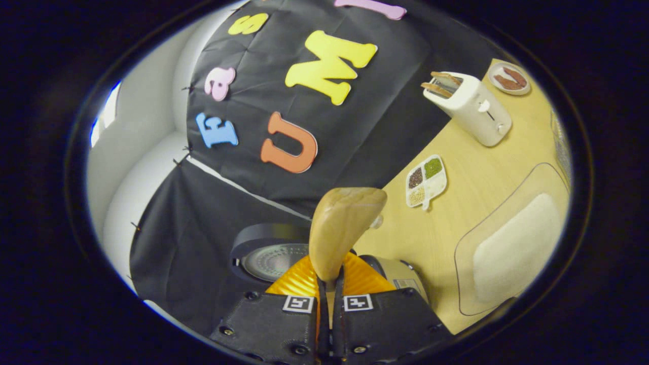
Along the viewing direction, how far away is the point at 214,90? Roughly is fine.
0.60 m.

What's the range from the camera to the point at 450,172? Roughly is fine.
0.37 m.

the point at 392,262 vs the point at 350,169, which is further away
The point at 350,169.

Depth of the point at 282,109 from the viewer? Roughly is fine.
0.65 m.

The point at 454,246 and the point at 291,126: which one is nearer to the camera?
The point at 454,246.

dist the point at 282,109 to the point at 454,246? Roughly is fine.
0.83 m.

What's the length of the vector from the point at 392,262 to the point at 291,126? Roughly is fine.
0.70 m.

